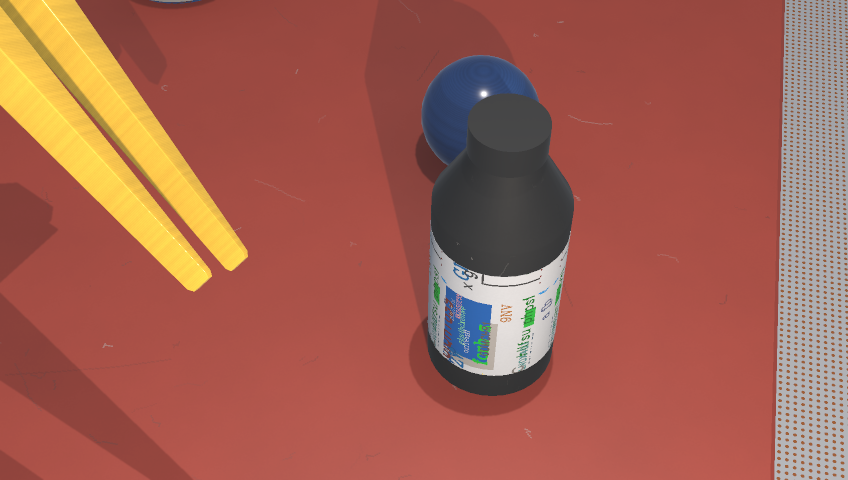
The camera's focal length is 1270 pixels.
Tell me the distance from the camera to pixel (528, 230).
46.2 cm
What depth would a depth sensor at the camera report for the bottle at (498, 250)?
46.3 cm
Seen from the camera, which is farther off, pixel (535, 191) or pixel (723, 83)?
Pixel (723, 83)
Checking: how far is pixel (528, 102) from my camera right now?
45.7 cm
